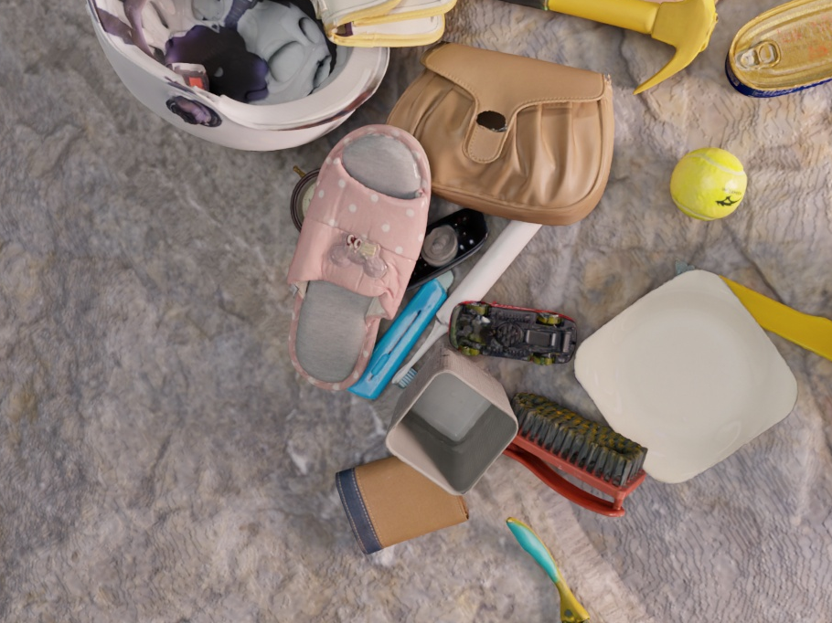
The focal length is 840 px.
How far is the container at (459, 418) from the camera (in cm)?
77.1
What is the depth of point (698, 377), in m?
0.76
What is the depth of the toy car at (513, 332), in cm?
79.4
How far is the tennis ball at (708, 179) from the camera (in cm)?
74.8
